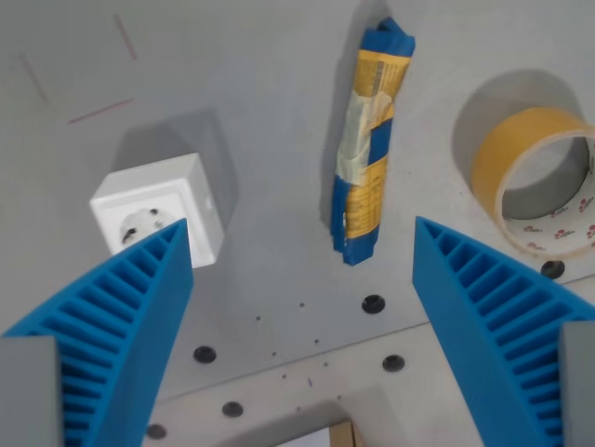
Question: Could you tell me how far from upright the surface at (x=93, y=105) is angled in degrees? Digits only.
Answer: 90

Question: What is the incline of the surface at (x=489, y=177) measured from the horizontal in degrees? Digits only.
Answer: 90

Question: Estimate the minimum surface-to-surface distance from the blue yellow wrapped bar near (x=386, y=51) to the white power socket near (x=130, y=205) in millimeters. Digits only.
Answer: 74

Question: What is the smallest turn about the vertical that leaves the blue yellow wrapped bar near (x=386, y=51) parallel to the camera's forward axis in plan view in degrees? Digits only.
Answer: 8

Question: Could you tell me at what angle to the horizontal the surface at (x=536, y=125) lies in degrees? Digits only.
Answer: 89

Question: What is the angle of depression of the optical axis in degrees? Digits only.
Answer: 65

